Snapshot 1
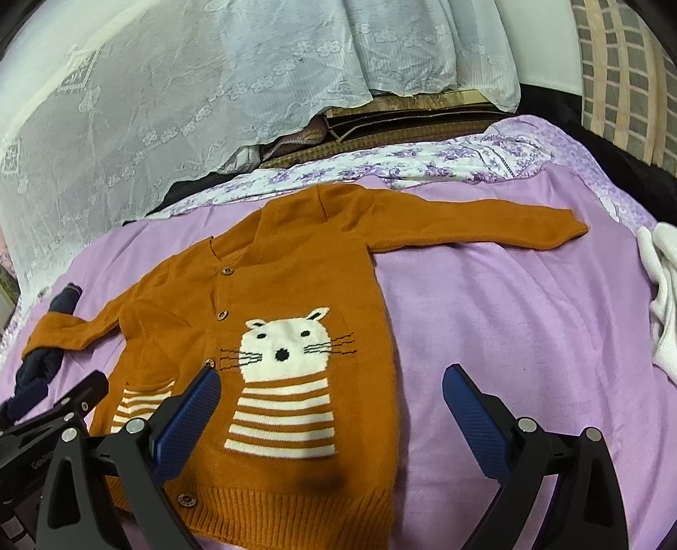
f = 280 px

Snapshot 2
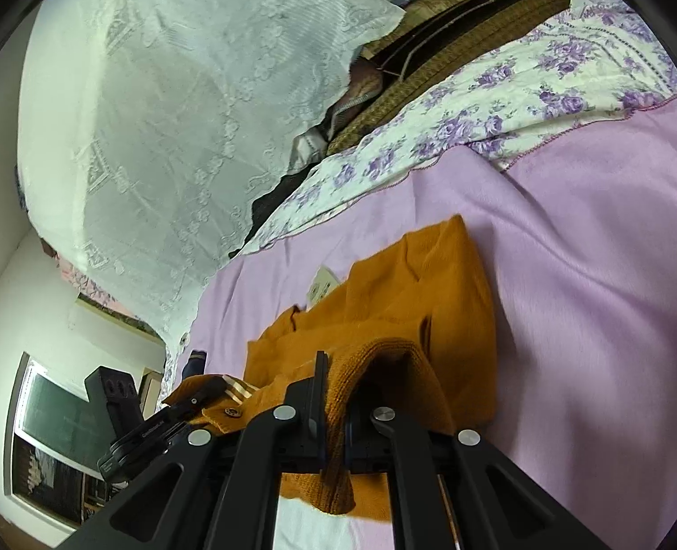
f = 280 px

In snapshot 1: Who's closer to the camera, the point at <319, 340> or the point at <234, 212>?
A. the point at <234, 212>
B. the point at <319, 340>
B.
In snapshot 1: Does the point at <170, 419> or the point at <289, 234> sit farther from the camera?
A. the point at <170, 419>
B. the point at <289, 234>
B.
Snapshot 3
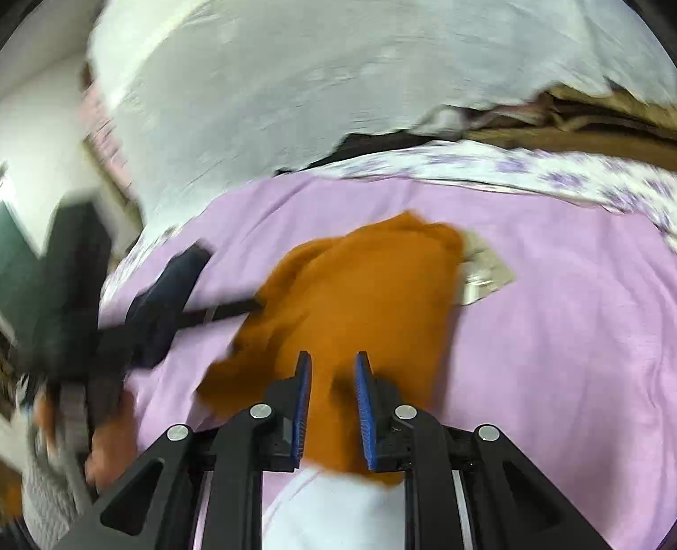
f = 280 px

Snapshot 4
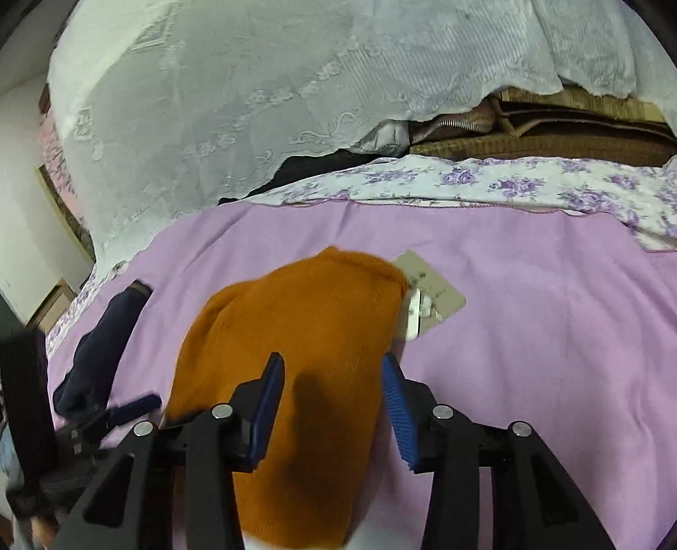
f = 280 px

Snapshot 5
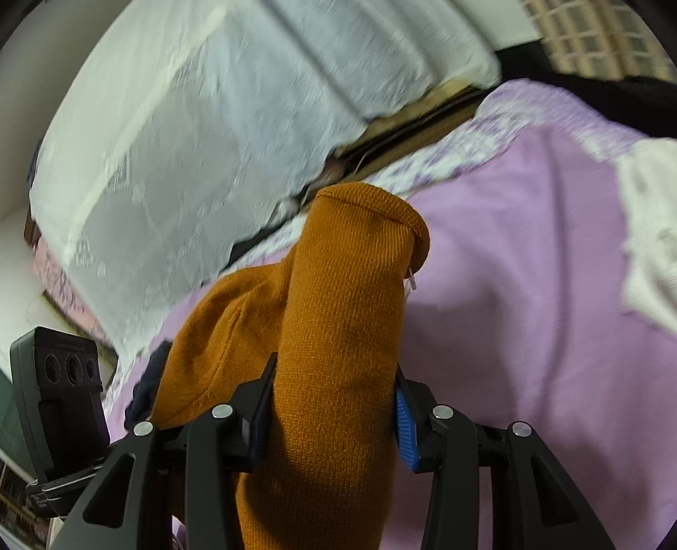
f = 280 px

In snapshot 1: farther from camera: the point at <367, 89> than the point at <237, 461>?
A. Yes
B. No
A.
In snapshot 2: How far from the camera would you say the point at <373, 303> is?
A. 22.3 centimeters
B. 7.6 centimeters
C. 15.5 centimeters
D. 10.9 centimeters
A.
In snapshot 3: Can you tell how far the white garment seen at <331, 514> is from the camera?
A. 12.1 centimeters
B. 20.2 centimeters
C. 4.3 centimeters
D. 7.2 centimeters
A.
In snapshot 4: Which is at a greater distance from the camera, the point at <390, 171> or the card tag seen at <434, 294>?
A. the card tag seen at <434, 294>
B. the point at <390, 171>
B.
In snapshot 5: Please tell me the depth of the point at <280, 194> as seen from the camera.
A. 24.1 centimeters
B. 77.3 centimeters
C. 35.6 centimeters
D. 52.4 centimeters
B.
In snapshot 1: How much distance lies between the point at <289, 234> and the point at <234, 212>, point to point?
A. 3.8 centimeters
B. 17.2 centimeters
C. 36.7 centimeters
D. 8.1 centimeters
B.
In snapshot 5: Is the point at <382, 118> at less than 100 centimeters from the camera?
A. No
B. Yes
B.
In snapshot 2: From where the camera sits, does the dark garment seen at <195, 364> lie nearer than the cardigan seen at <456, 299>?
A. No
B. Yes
A.
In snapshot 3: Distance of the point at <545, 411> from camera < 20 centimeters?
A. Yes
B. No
A.
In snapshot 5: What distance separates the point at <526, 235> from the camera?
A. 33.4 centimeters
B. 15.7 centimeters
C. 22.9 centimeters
C.
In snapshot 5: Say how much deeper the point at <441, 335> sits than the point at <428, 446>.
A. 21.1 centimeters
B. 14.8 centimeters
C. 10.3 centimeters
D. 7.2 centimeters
B.
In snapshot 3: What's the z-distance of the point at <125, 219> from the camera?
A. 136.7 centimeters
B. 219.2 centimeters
A.
